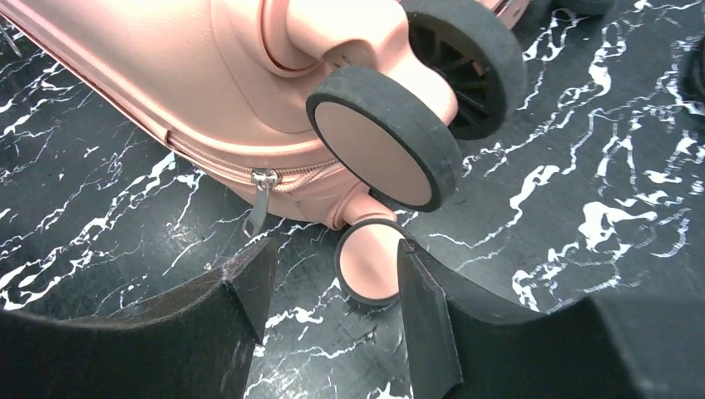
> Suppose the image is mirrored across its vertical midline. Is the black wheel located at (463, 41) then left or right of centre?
left
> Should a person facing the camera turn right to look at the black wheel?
no
